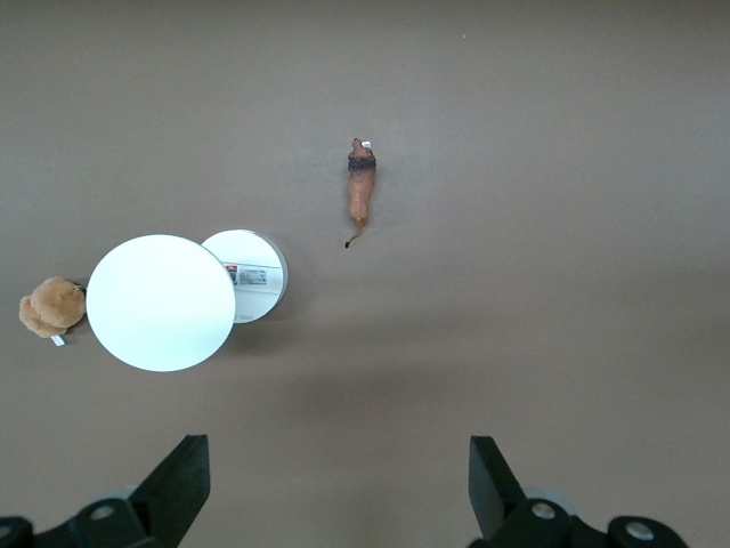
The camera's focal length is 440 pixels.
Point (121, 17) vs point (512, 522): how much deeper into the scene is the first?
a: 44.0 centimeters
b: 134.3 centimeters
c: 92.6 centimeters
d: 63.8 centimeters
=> a
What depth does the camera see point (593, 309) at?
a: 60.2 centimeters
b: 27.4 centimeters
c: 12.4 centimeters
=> a
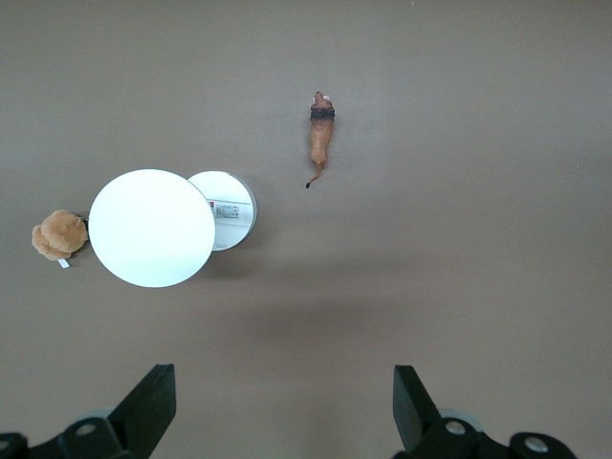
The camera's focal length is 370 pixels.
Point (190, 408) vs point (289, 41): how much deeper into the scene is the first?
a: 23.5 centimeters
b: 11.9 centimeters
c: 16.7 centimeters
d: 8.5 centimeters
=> d
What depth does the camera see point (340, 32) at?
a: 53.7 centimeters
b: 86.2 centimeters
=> a
